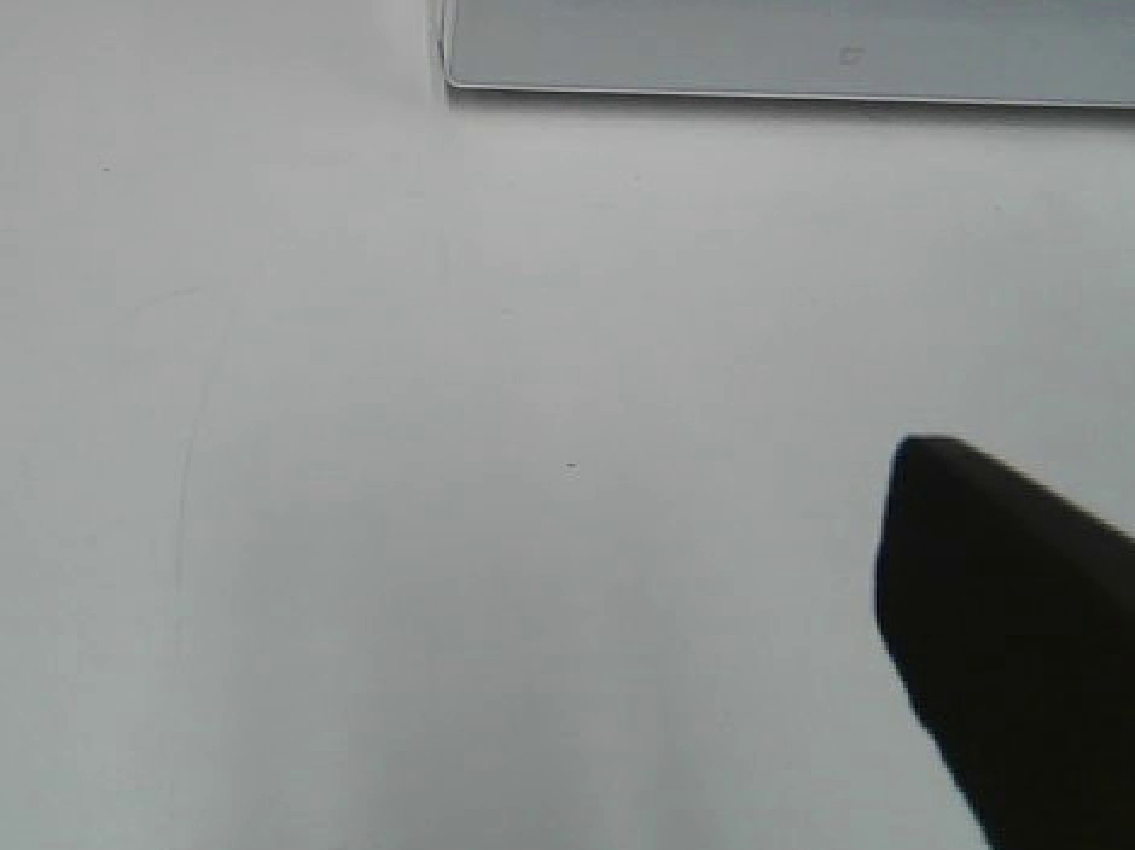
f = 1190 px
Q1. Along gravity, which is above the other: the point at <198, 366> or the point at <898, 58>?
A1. point at <898, 58>

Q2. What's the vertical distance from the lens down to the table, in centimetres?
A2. 36.3

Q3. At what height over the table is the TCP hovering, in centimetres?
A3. 25.0

